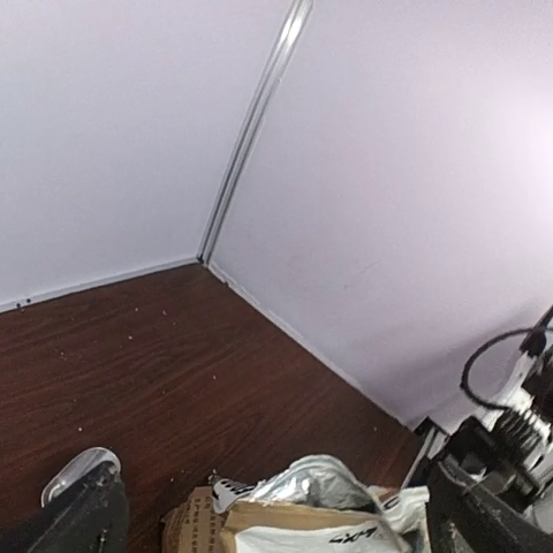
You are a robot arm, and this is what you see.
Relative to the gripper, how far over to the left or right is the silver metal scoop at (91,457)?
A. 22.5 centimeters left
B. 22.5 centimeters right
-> A
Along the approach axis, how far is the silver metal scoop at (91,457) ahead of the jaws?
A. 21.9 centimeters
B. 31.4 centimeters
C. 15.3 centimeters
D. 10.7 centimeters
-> A
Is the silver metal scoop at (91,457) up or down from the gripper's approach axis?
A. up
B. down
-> B
